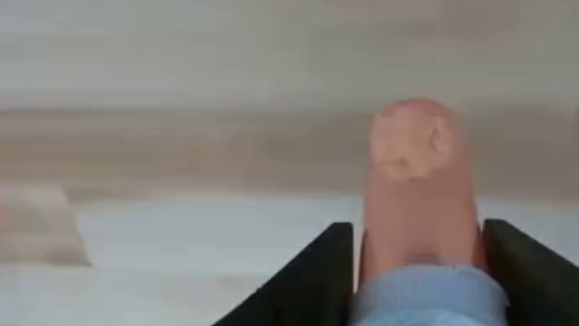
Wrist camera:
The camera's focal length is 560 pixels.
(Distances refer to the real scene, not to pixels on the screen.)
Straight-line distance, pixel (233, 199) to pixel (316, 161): 3.8 cm.
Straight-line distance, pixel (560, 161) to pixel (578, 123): 1.6 cm.
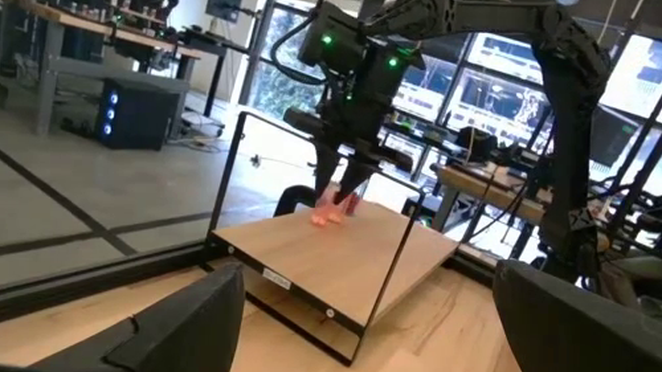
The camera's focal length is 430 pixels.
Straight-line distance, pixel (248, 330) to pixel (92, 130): 307.0 cm.
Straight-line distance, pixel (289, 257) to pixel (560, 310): 40.9 cm.
